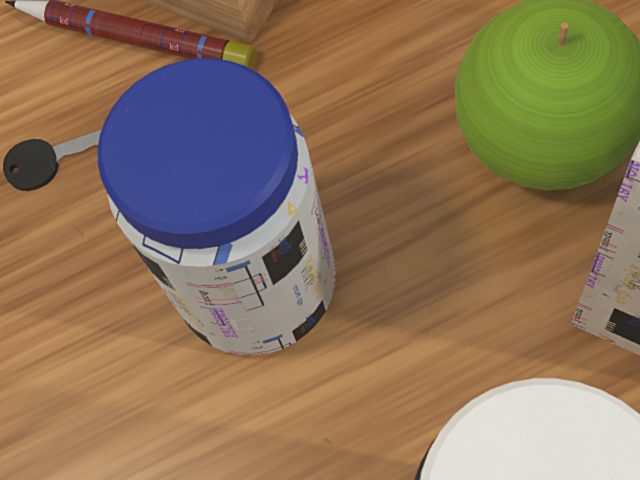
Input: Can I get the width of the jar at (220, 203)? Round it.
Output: 0.06 metres
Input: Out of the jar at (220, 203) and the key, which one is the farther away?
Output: the key
